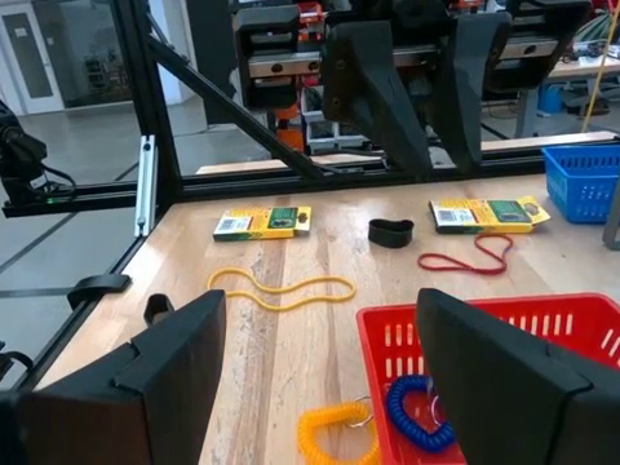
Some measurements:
Which image half, right or left, should the arm drop a lid in so it shares a side with the part of the red basket @ (580,320)? Answer: right
Turn this photo upside down. Is the gripper then to the left or right of the blue coil @ (434,441)? Answer: right
